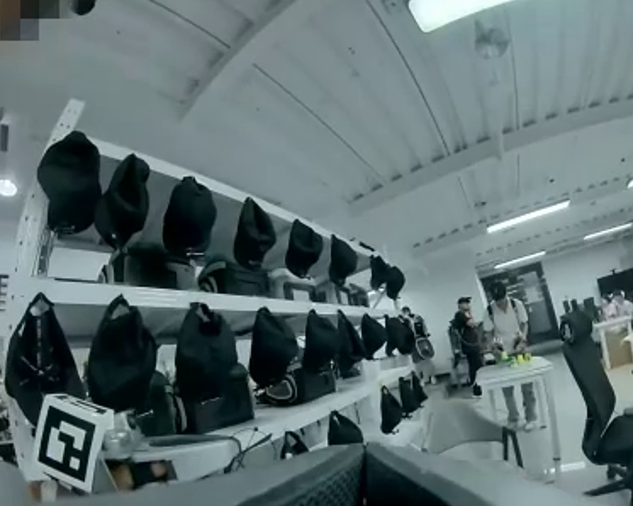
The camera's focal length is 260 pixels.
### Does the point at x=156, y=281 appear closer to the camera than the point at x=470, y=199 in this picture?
Yes

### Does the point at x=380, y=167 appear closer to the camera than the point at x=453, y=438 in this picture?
No

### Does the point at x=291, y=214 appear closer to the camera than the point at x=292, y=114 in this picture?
Yes

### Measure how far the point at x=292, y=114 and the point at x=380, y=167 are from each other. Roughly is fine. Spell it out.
Three feet

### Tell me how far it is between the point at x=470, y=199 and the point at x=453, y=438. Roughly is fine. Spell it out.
Ten feet

